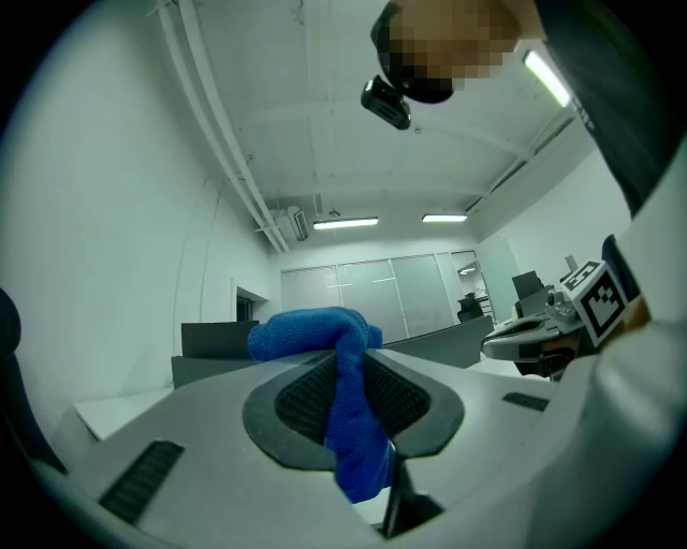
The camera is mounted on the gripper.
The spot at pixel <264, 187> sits 8.0 feet from the camera.
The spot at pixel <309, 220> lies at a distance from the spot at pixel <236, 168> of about 6.8 feet.
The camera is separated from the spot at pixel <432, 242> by 12.2 feet.
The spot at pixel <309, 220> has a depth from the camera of 11.7 feet.
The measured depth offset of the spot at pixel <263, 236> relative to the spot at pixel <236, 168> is 4.7 feet.
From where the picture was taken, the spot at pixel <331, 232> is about 11.7 feet away.
